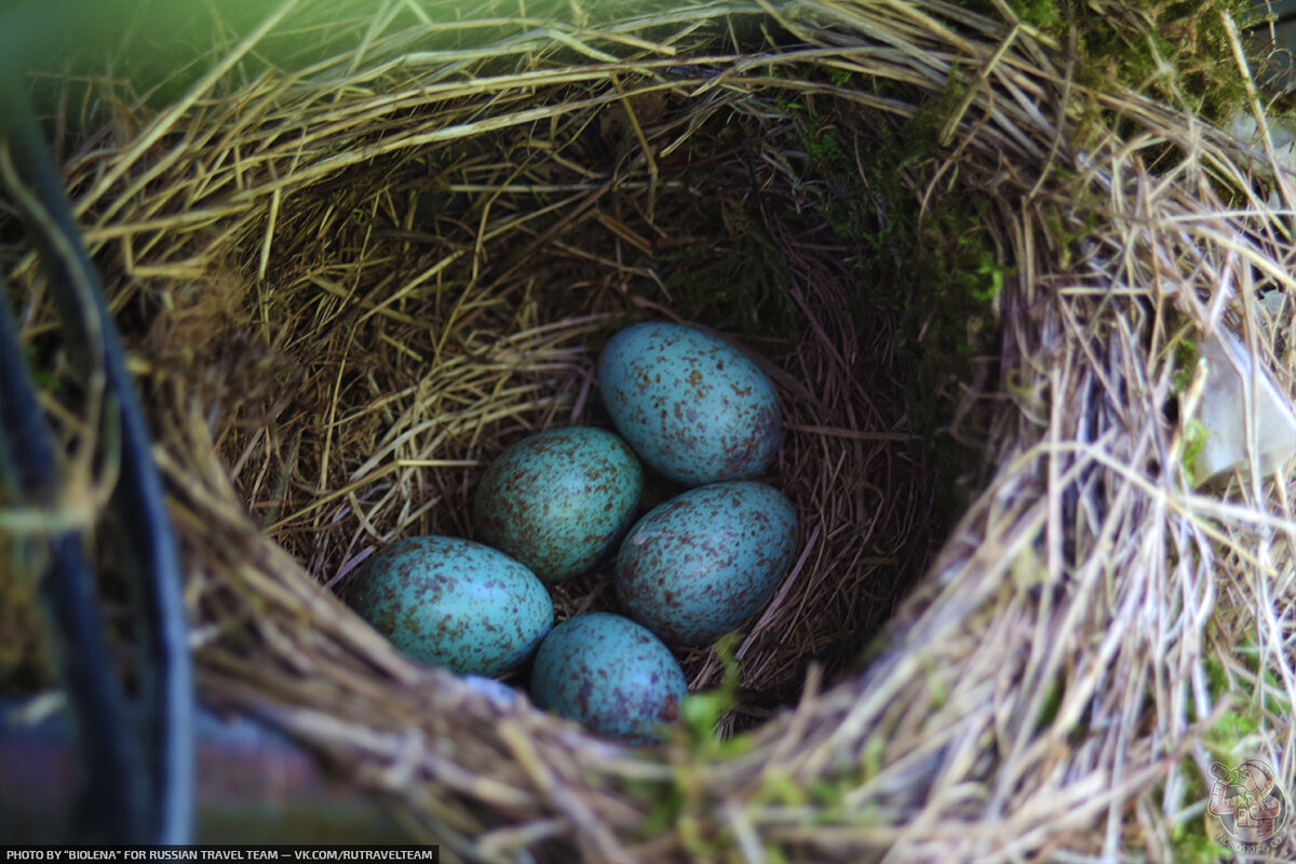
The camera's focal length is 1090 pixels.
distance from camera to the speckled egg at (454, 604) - 15.5 cm
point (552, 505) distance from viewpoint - 17.1 cm
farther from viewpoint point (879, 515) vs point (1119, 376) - point (879, 515)
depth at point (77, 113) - 13.7 cm
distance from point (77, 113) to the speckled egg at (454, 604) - 8.0 cm
